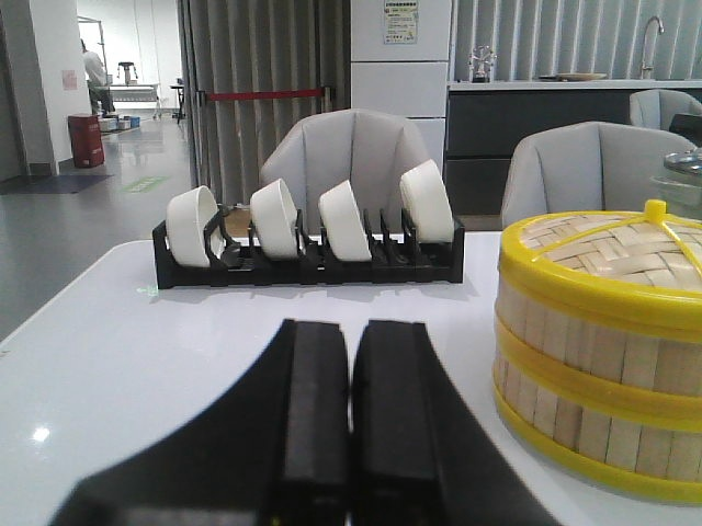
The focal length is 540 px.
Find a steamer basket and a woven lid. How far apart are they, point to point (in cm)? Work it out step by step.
Steamer basket: pixel (598, 367), depth ≈ 35.1 cm
Woven lid: pixel (618, 269), depth ≈ 35.7 cm
Gap in the image plane ≈ 6.6 cm
Depth gap = 35.7 − 35.1 = 0.6 cm
Distance = √(gap in the image plane² + depth gap²) = √(6.6² + 0.6²) = 6.6 cm
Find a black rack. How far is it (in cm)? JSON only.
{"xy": [403, 260], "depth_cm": 75.0}
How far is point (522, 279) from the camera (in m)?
0.394
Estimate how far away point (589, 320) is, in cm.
34.9
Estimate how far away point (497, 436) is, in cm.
41.6
